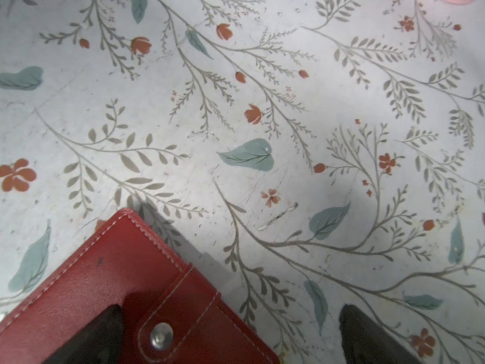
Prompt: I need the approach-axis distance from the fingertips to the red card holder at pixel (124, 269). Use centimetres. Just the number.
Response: 1.3

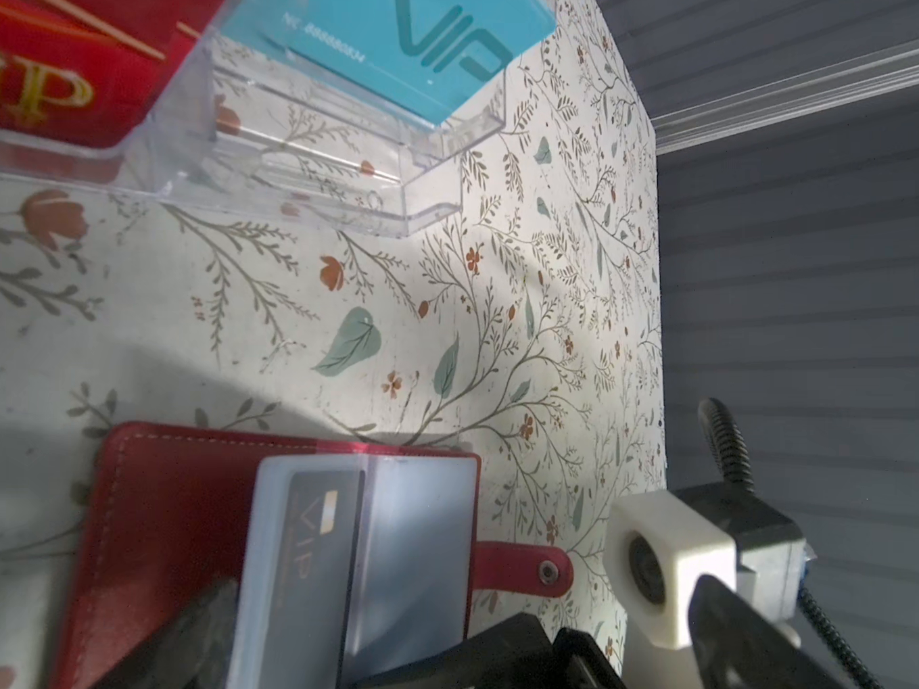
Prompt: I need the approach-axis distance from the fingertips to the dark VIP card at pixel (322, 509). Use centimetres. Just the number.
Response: 3.8

